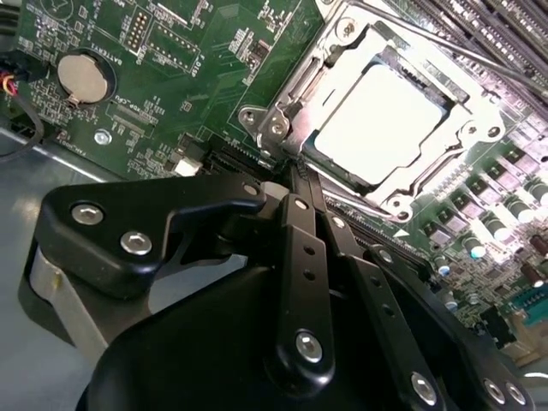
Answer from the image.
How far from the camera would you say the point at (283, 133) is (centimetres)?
14.9 centimetres.
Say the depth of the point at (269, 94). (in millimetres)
146 millimetres.
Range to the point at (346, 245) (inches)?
4.5 inches.
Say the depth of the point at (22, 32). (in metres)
0.136 metres.
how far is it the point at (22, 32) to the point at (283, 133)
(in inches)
4.5 inches.
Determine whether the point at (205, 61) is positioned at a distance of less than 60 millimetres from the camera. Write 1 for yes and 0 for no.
0
